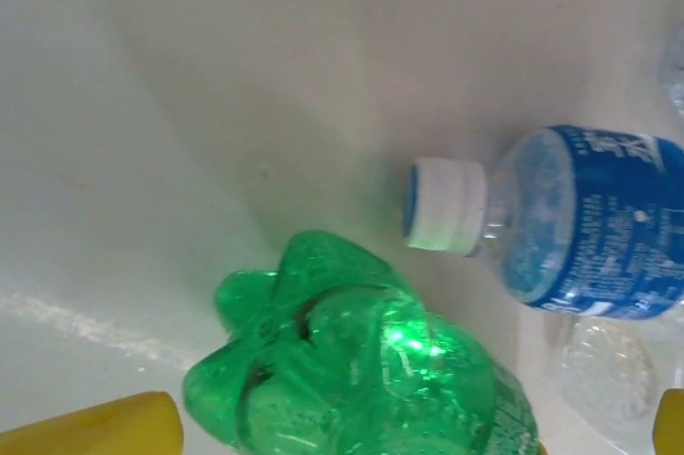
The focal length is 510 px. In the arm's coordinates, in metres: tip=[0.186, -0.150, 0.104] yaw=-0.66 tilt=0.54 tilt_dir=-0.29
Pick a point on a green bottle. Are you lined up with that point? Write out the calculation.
Green bottle: pixel (364, 404)
Going straight down, the gripper lands at: (357, 353)
Offset right in the picture ≈ 0.000 m
Offset up in the picture ≈ -0.011 m
Picture right, in the arm's axes = (cos(yaw), sin(yaw)) = (cos(-0.66), sin(-0.66)) = (0.790, -0.613)
Picture up, in the arm's axes = (-sin(yaw), cos(yaw)) = (0.613, 0.790)
Move = offset right × picture right + offset up × picture up = 0.000 × (0.790, -0.613) + (-0.011) × (0.613, 0.790) = (-0.007, -0.009) m
Goal = tip + move = (0.186, -0.150) + (-0.007, -0.009) = (0.179, -0.159) m
Distance to move = √((-0.007)² + (-0.009)²) = 0.011 m
Lined up (within 0.02 m)? 0.011 < 0.02, so yes
